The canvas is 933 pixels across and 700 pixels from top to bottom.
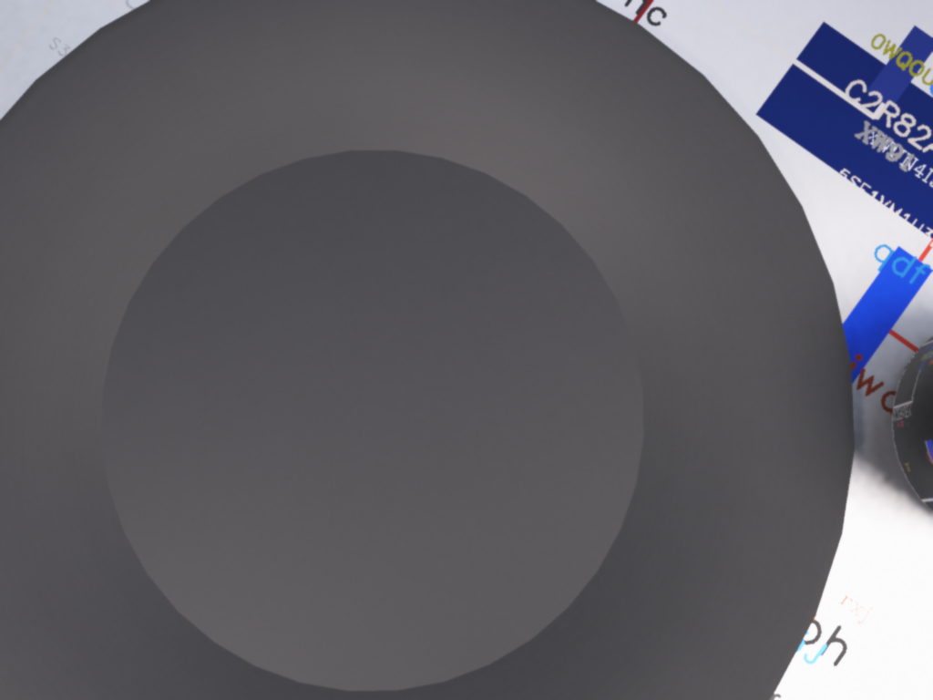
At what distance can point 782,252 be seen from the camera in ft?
1.45

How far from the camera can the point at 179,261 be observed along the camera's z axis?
45.4 centimetres

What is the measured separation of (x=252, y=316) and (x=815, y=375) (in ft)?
0.52

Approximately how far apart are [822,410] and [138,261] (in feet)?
0.65

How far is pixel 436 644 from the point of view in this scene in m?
0.44

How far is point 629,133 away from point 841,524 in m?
0.12

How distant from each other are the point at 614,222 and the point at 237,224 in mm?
109

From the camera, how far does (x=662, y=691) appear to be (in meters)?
0.43

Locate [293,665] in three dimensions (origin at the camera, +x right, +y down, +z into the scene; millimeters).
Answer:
(-48, 88, 440)

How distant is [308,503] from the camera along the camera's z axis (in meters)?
0.45

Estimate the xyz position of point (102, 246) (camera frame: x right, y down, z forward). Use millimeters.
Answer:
(-104, -30, 451)

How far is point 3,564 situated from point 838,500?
230mm

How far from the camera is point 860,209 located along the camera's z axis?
460mm

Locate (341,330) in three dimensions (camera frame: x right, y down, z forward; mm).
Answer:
(-36, -6, 452)

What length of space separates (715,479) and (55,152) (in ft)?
0.68

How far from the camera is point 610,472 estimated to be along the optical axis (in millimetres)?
446

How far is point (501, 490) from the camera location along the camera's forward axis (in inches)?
17.55

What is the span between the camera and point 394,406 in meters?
0.45
